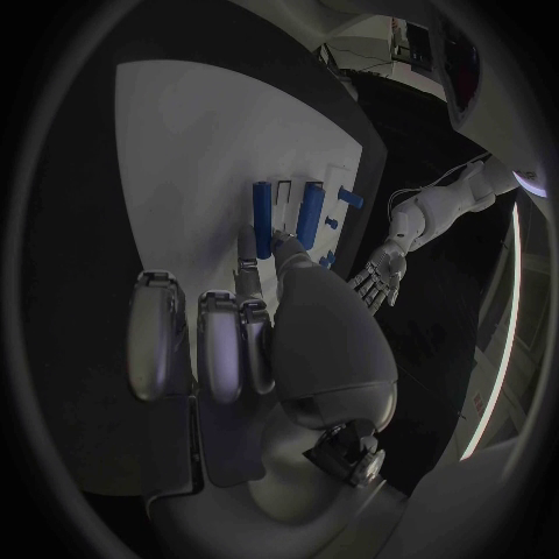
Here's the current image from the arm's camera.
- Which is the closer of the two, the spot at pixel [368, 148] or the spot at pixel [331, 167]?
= spot at pixel [331, 167]
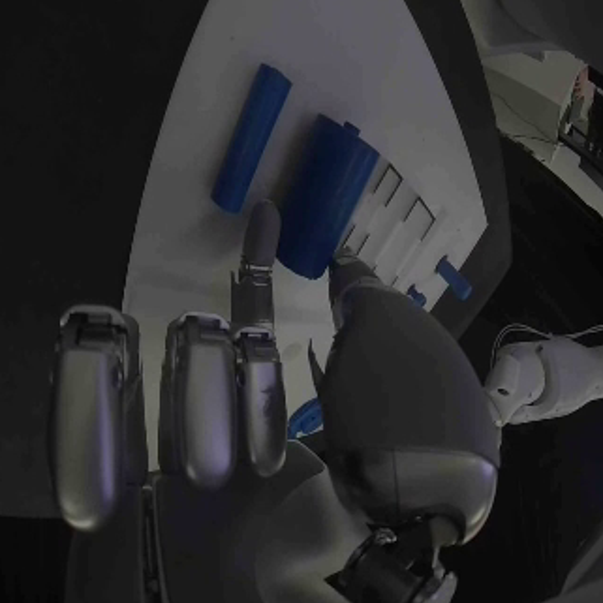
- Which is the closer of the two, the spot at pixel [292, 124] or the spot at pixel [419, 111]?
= spot at pixel [292, 124]
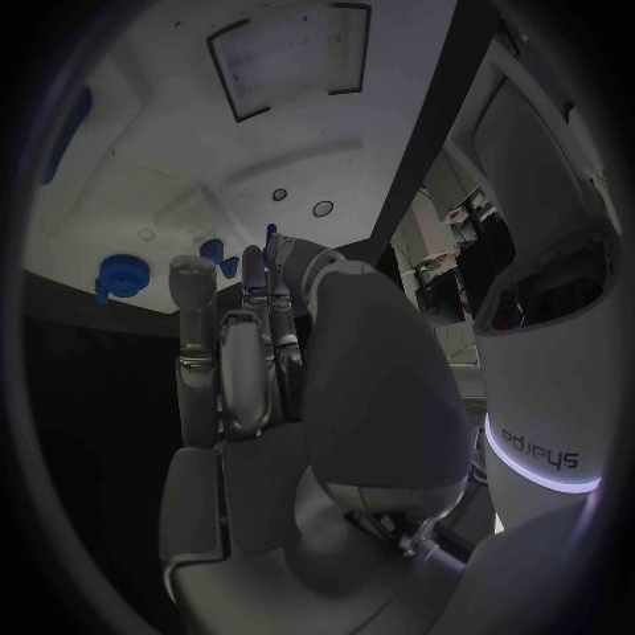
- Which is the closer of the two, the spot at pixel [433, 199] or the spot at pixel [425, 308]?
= spot at pixel [433, 199]
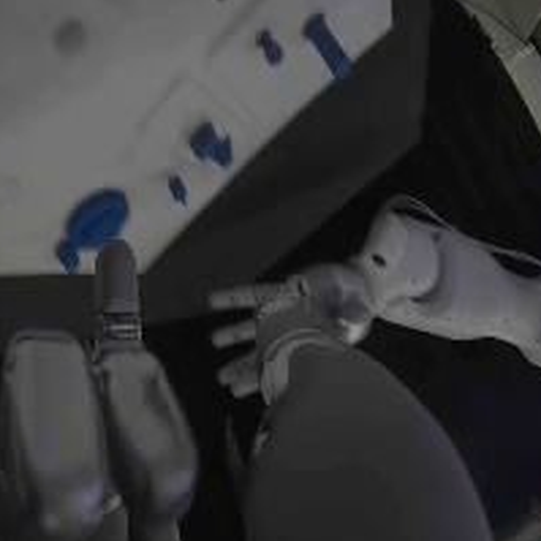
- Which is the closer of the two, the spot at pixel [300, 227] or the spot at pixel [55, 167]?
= spot at pixel [55, 167]
